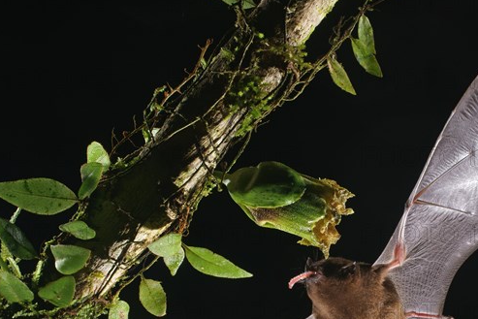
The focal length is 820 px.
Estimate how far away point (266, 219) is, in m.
0.383
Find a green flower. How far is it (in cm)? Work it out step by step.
Position in the image: (290, 202)
Edges: (224, 175), (339, 220)
Apparent span = √((339 − 224)² + (220 − 175)²) = 123 px
True span ≈ 5.7 cm
Distance = focal length × true span / apparent span = 820 × 5.7 / 123 = 38.0 cm
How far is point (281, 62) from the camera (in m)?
0.387
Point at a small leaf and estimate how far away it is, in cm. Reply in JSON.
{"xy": [36, 195], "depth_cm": 35.7}
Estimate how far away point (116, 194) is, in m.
0.387
